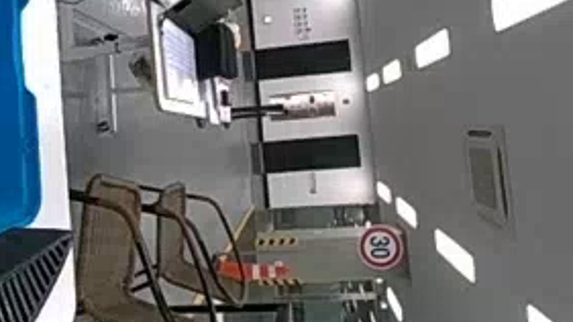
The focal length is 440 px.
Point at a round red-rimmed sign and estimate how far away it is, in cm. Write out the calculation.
Location: (380, 245)
Endpoints: (359, 247), (402, 247)
Apparent size = 402 - 359 = 43 px
Real size: about 46.1 cm
Depth = focal length * real size / apparent size = 440 * 46.1 / 43 = 471.7 cm
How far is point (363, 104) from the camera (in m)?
9.01
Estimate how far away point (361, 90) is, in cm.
888.5
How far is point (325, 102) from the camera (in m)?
8.91
